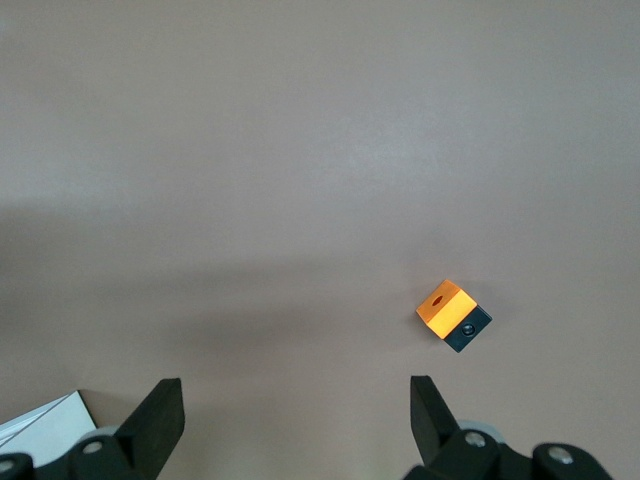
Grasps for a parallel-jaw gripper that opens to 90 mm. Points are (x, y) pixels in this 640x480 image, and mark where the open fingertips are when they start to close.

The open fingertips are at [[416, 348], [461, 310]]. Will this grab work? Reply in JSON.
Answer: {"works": false, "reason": "finger_hits_object"}

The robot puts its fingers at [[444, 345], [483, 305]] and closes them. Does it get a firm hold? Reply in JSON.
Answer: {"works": true}

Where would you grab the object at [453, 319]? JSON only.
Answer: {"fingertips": [[438, 340], [469, 290]]}

